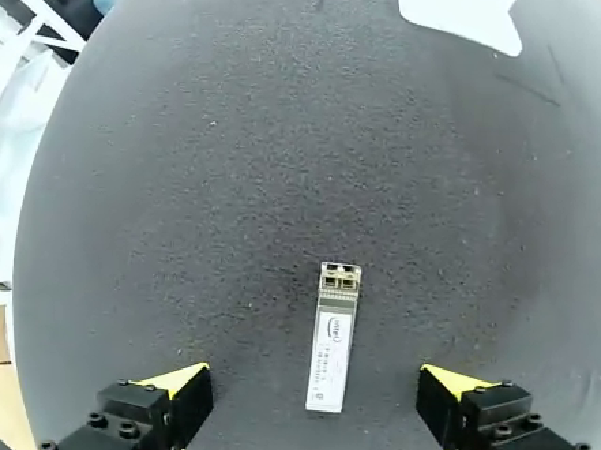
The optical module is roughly 0.014 m across.
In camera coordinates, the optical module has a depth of 0.100 m.
